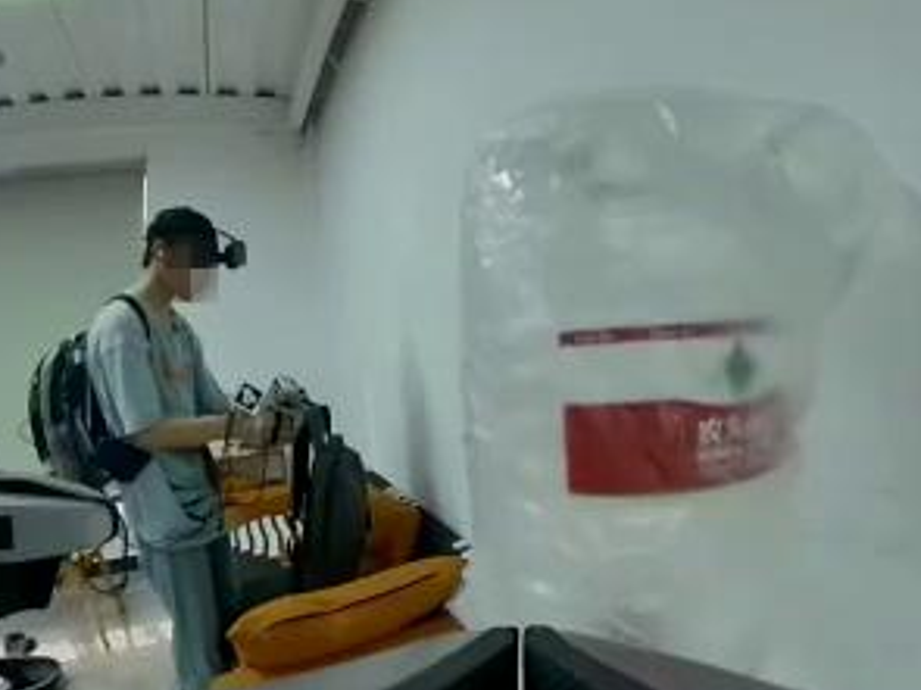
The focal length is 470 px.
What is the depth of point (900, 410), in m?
0.348
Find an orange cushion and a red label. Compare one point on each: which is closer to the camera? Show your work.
Orange cushion: at (341, 613), depth ≈ 86.4 cm
Red label: at (675, 441), depth ≈ 25.6 cm
Depths: 25.6 < 86.4
Answer: red label
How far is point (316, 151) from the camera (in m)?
2.456
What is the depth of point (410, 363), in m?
1.435
